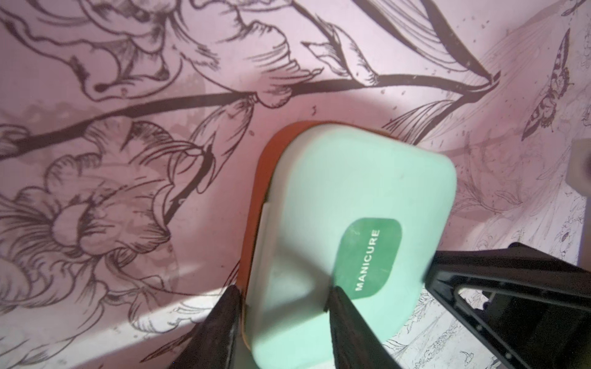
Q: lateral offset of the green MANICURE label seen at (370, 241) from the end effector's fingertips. Roughly 0.039 m to the right.
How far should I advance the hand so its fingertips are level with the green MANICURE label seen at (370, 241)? Roughly 0.011 m ahead of the tips.
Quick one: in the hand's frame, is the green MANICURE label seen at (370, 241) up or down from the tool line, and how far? Move the gripper 0.022 m up.
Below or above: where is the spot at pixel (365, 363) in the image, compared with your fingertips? In the image, the spot at pixel (365, 363) is below the fingertips.
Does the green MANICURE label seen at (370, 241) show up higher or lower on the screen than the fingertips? The green MANICURE label seen at (370, 241) is higher in the image.
